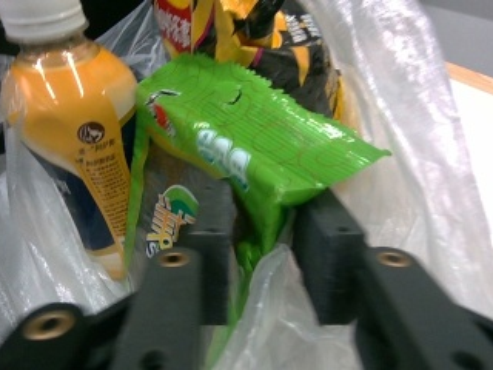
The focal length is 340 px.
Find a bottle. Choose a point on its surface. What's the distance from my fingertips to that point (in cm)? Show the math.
Where the fingertips would meet: at (260, 204), depth ≈ 11.2 cm
Bottle: at (71, 80), depth ≈ 13.5 cm
Ahead = object depth - fingertip depth = 13.5 - 11.2 = 2.3 cm
Right of the fingertips ≈ -7.4 cm
Down from the fingertips ≈ -4.9 cm
Distance = √(ahead² + right² + down²) = √(2.3² + (-7.4)² + (-4.9)²) = 9.2 cm
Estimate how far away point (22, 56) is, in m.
0.135
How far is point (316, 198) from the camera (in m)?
0.088
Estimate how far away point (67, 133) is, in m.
0.140
